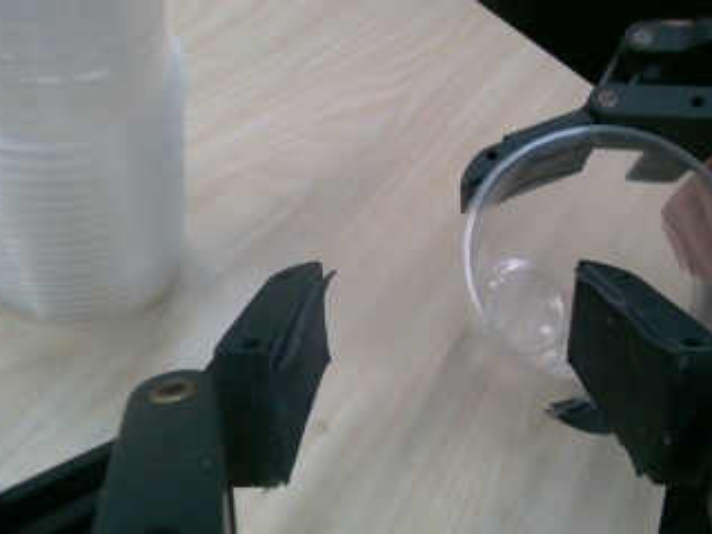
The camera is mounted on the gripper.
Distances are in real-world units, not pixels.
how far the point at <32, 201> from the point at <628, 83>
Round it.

Close to 17 cm.

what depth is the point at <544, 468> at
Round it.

Roughly 21 cm.

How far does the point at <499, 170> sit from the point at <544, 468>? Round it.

About 15 cm, straight-line.

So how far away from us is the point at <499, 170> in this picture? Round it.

About 12 cm from the camera.

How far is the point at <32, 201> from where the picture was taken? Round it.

About 13 cm.

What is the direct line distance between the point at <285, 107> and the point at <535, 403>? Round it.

I get 21 cm.

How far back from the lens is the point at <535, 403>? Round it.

Its depth is about 22 cm.

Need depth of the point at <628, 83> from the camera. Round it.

Depth: 13 cm.

